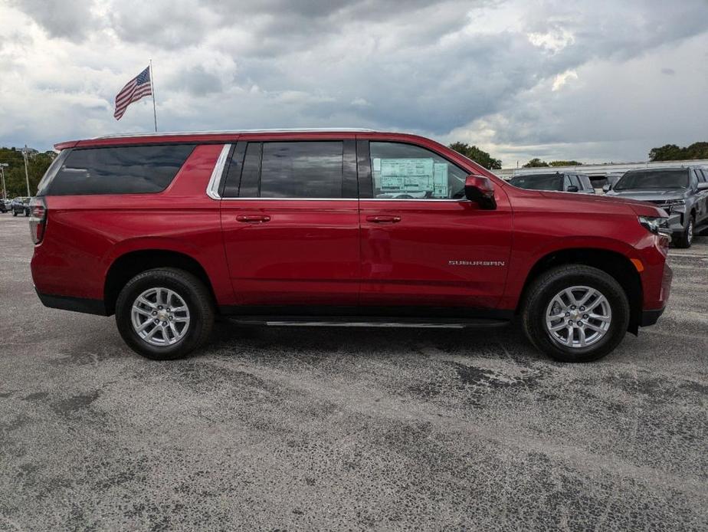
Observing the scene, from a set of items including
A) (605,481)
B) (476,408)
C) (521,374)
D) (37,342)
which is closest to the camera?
(605,481)

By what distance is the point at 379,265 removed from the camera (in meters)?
4.10

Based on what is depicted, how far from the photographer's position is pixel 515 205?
405 centimetres

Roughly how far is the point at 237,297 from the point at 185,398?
0.99 m

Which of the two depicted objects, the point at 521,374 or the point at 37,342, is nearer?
the point at 521,374

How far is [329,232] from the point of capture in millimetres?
4074

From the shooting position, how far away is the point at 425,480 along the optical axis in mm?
2531

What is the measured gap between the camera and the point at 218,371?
13.4 ft

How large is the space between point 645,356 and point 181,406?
147 inches

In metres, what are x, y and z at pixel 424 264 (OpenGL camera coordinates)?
(0.55, 0.01, -4.08)

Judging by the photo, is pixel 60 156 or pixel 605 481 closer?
pixel 605 481

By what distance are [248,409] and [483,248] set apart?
210cm

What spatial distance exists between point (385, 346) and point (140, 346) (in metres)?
2.07

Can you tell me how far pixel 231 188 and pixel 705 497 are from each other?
3.60 metres

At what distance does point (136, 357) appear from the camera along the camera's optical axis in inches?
177

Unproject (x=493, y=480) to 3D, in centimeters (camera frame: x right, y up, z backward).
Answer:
(68, -104, -254)

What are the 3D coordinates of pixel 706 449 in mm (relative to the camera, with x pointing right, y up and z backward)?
(1903, -992, -2818)

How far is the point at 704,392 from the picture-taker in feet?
11.8

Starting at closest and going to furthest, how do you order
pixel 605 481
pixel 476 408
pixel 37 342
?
pixel 605 481, pixel 476 408, pixel 37 342

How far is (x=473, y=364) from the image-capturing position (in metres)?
4.19

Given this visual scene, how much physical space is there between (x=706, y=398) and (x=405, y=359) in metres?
2.10

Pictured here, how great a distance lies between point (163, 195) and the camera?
422 cm
